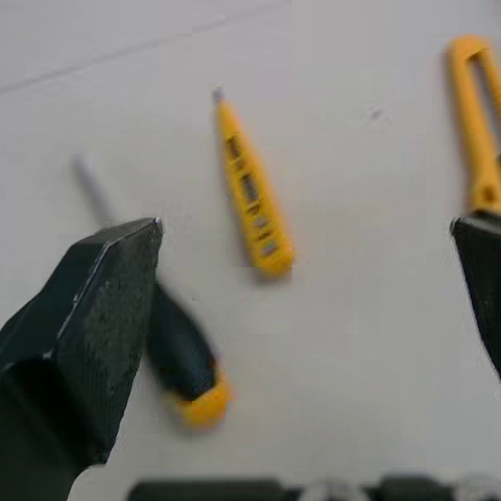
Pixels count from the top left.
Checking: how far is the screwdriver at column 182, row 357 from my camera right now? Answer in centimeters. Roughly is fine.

~15 centimeters

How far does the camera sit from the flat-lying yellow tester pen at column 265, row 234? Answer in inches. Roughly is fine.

~7 inches

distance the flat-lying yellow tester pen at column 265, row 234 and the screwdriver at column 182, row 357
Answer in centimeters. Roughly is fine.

~6 centimeters

